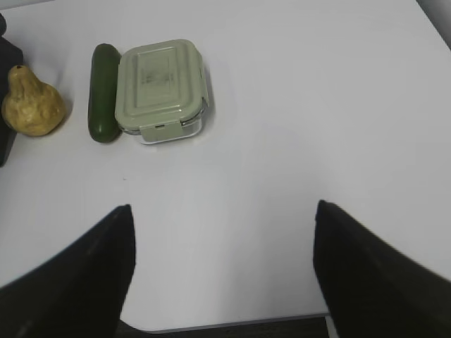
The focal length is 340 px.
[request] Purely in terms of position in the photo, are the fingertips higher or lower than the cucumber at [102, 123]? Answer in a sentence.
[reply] The fingertips are lower in the photo.
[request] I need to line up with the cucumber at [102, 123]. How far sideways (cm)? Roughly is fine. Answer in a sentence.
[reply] I'd say 14 cm left.
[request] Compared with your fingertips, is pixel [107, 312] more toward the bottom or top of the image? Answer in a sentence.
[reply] Pixel [107, 312] is nearer the bottom of the image than the fingertips.
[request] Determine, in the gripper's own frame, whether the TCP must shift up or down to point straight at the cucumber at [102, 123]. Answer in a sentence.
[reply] Move the gripper down.
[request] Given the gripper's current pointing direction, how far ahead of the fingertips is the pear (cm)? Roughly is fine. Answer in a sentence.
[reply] I'd say 31 cm.
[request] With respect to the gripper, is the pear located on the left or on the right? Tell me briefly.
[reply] Easy: left.
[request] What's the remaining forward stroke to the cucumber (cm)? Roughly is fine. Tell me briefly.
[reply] Approx. 30 cm.
